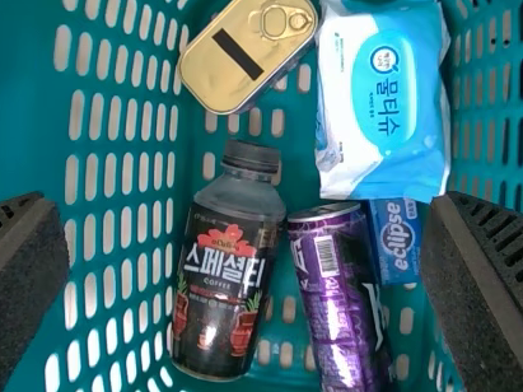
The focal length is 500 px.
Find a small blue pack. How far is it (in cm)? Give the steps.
Pixel: (393, 239)
Opposite edges: (395, 199), (395, 284)
Size in the image = 284 - 199 = 85 px
Physical size ~ 6.3 cm
Distance from the camera = focal length * physical size / size in the image = 500 * 6.3 / 85 = 37.1 cm
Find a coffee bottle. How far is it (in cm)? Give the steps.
Pixel: (222, 278)
Opposite edges: (199, 376), (253, 143)
Size in the image = sqrt((253 - 199)**2 + (376 - 143)**2) = 239 px
Physical size ~ 16.3 cm
Distance from the camera = focal length * physical size / size in the image = 500 * 16.3 / 239 = 34.1 cm
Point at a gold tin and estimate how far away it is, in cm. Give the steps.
Pixel: (250, 43)
Opposite edges: (218, 15), (279, 74)
Size in the image = sqrt((279 - 218)**2 + (74 - 15)**2) = 85 px
Physical size ~ 5.9 cm
Distance from the camera = focal length * physical size / size in the image = 500 * 5.9 / 85 = 34.7 cm
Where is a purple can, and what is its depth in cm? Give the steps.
Pixel: (342, 316)
Opposite edges: (309, 325), (381, 312)
Size in the image = sqrt((381 - 309)**2 + (325 - 312)**2) = 73 px
Physical size ~ 5.0 cm
Distance from the camera = focal length * physical size / size in the image = 500 * 5.0 / 73 = 34.2 cm
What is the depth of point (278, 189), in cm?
38.9
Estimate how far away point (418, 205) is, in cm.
35.8
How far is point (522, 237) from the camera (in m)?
0.10
